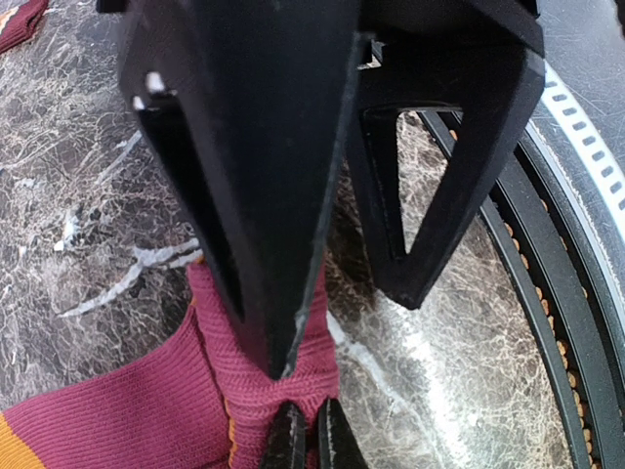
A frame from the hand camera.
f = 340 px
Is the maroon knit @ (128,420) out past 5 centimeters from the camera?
yes
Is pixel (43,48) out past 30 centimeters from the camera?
no
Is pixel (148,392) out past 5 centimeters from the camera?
yes
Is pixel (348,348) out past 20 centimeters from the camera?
no
